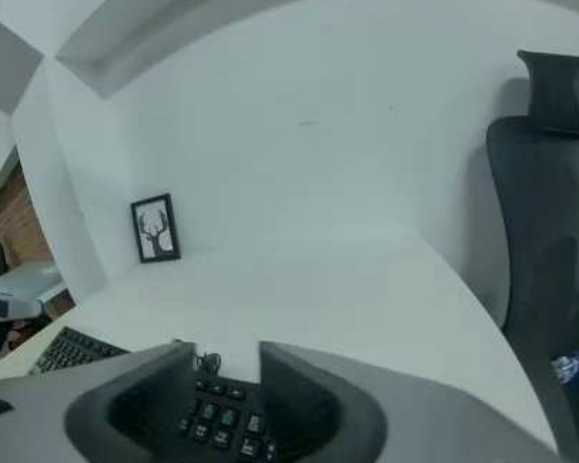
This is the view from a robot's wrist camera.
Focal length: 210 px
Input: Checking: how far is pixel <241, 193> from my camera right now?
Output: 52.1 cm
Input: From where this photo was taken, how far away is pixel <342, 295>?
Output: 34.3 cm
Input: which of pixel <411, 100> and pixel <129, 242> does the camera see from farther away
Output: pixel <129, 242>
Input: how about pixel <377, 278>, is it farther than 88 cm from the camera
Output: nope
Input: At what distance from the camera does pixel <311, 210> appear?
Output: 51.4 cm
